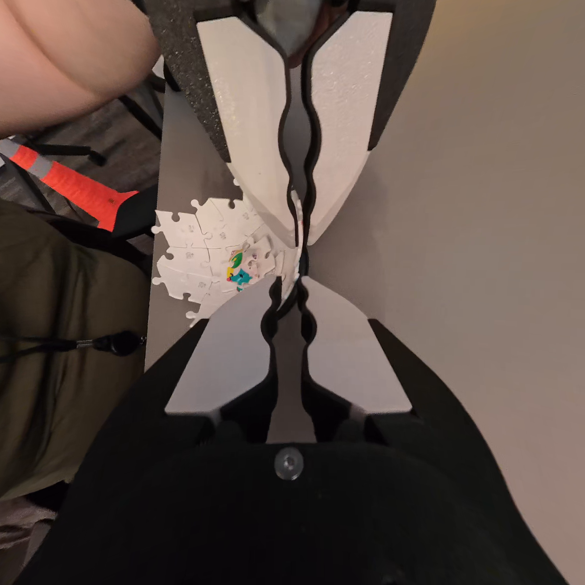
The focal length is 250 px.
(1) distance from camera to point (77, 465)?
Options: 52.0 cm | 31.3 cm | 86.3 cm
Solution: 31.3 cm
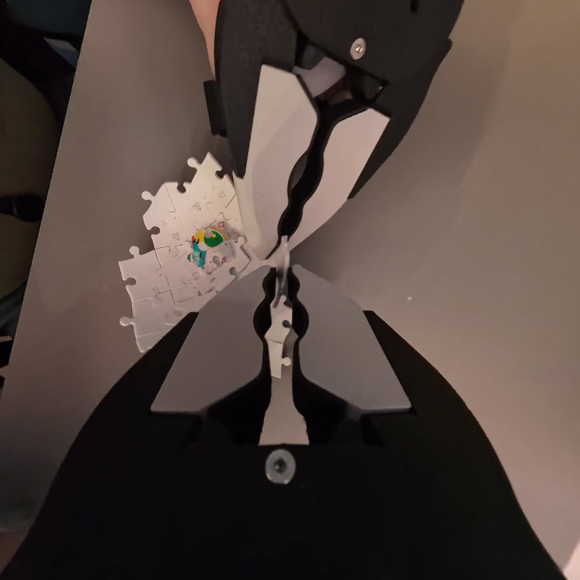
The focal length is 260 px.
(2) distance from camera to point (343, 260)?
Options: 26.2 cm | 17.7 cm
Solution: 17.7 cm
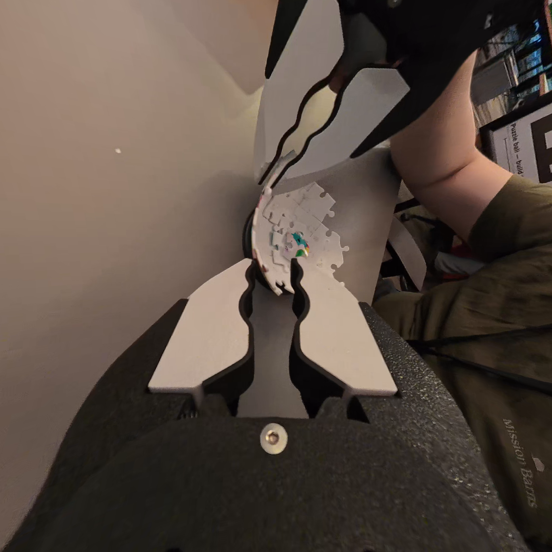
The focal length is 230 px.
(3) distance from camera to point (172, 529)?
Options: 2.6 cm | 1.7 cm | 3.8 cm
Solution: 3.8 cm
